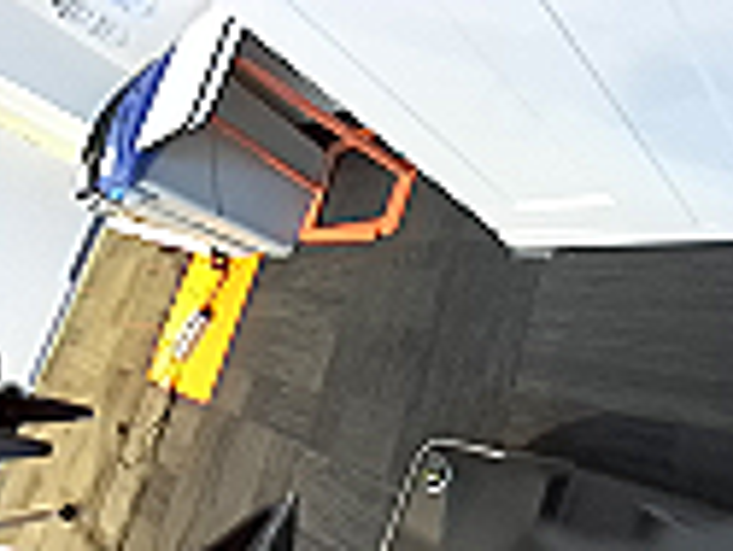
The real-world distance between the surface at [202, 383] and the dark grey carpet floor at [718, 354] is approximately 1.666 m.
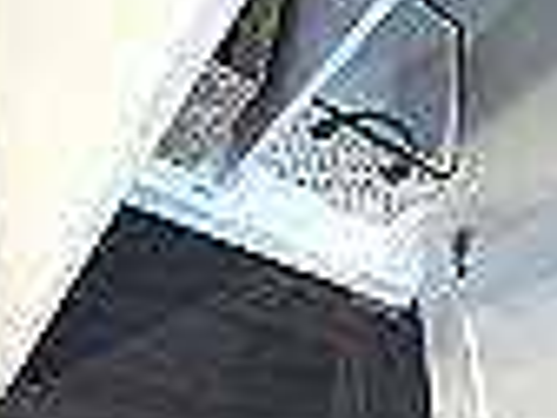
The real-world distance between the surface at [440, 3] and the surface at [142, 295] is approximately 0.752 m.
